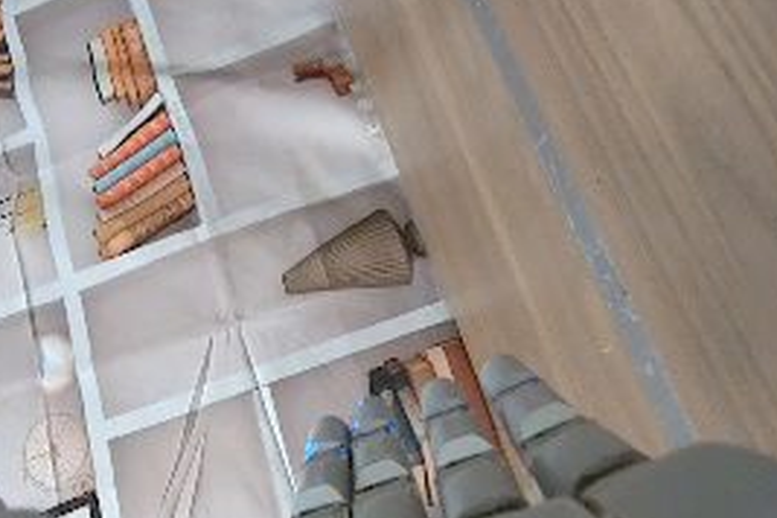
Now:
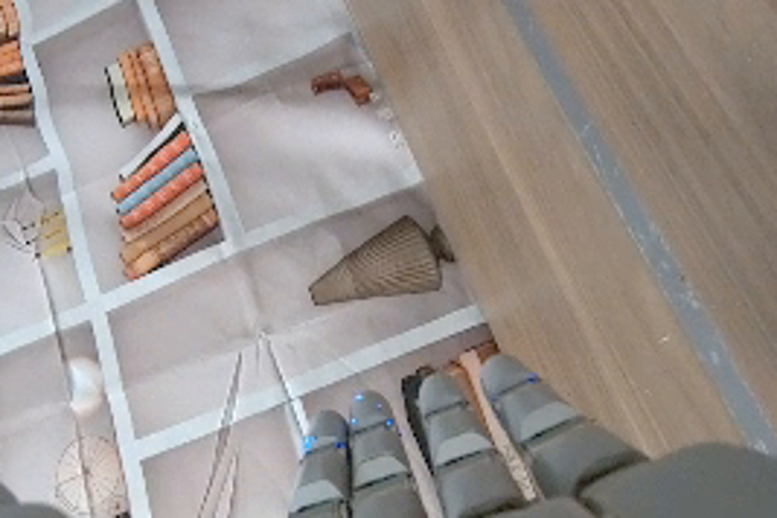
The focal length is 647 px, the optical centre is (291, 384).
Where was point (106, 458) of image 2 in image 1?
[74, 436]
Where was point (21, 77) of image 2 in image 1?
[2, 47]
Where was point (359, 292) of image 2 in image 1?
[331, 283]
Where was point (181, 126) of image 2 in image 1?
[162, 106]
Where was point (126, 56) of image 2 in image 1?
[109, 32]
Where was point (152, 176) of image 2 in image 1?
[131, 155]
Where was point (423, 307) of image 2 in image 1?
[394, 300]
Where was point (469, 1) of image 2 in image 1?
[442, 3]
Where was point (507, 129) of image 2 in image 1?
[474, 132]
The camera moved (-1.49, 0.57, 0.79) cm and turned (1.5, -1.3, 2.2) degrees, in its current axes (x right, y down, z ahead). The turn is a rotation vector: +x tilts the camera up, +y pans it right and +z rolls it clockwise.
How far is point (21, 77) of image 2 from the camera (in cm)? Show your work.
Match in image 1: (2, 47)
Lens distortion: small, but non-square pixels can throw off triangulation
Depth by eye ~ 77.6 cm
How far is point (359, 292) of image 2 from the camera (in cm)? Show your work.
Match in image 1: (331, 283)
Lens distortion: small, but non-square pixels can throw off triangulation
Depth by eye ~ 60.4 cm
